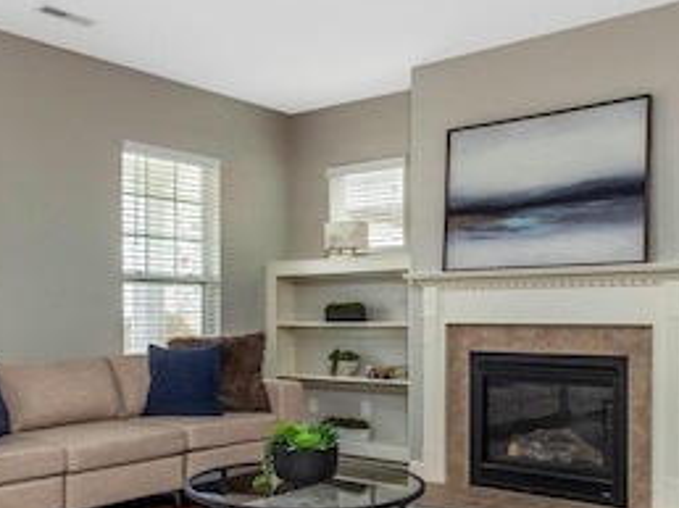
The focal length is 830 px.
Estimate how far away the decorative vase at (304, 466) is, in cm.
313.7
